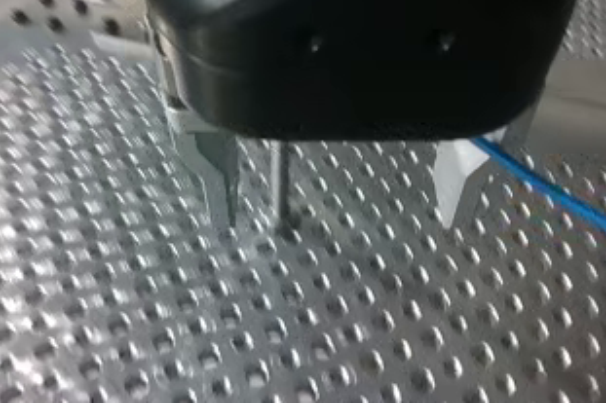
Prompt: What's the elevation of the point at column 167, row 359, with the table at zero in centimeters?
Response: 0.0 cm

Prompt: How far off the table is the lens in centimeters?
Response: 20.9 cm

